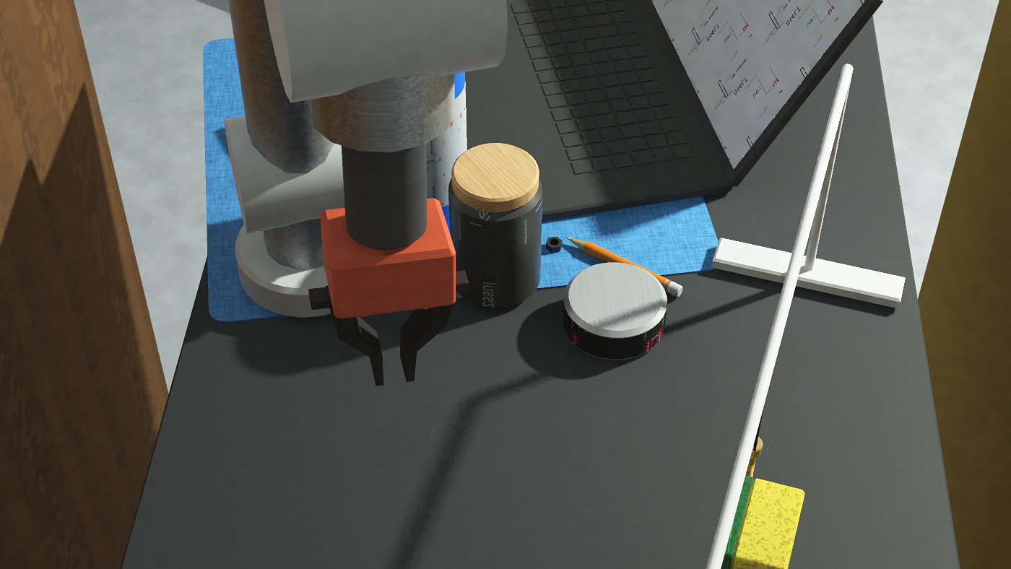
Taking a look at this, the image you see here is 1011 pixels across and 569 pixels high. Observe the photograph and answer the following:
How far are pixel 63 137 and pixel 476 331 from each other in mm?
687

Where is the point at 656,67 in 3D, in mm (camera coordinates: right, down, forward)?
(146, -211, 1531)

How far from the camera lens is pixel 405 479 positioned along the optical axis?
120.4cm

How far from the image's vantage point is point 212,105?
1.511m

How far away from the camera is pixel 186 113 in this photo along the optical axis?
9.393ft

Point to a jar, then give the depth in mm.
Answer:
[497, 223], 1248 mm

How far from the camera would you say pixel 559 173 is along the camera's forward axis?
142.4 cm

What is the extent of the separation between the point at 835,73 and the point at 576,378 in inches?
18.64

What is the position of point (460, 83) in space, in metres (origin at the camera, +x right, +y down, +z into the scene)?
(-0.037, -0.163, 1.279)

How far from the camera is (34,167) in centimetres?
167.6

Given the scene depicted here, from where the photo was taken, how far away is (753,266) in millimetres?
1343

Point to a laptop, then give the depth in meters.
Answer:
(652,92), 1.503 meters

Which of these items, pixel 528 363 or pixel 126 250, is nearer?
pixel 528 363

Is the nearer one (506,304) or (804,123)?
(506,304)

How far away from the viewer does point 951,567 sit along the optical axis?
1.149 metres

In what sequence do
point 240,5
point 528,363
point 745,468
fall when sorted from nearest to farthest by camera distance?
point 745,468 → point 240,5 → point 528,363

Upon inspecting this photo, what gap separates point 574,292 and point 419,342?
0.438 meters

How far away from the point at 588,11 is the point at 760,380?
712 mm

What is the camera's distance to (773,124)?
4.530 ft
